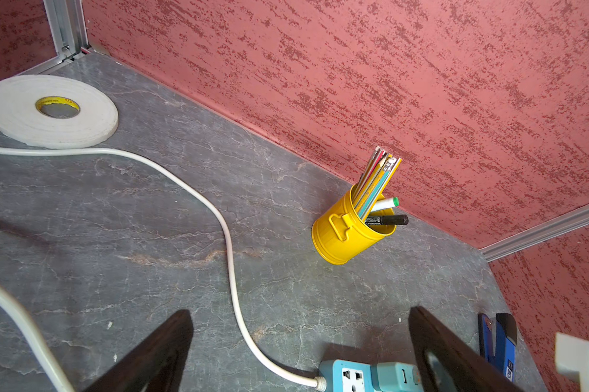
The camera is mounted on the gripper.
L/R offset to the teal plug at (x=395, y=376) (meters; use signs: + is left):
-0.113
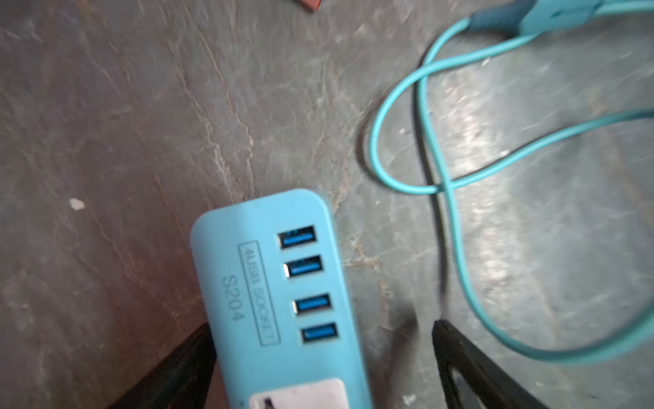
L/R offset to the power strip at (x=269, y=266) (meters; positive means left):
0.019
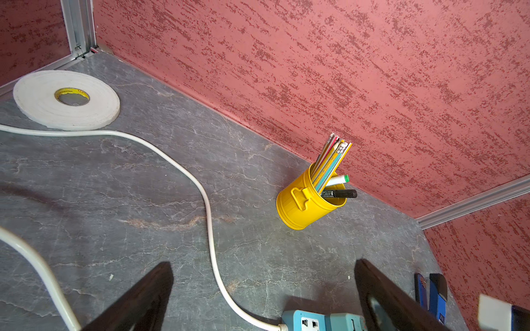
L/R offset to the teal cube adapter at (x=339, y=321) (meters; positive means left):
-0.113
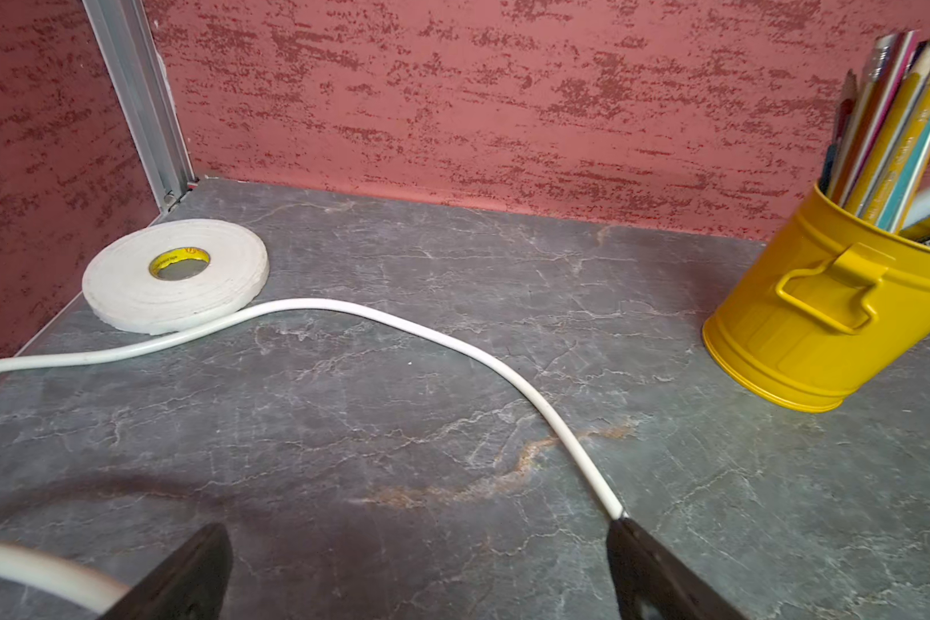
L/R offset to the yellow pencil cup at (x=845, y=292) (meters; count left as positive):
-0.237
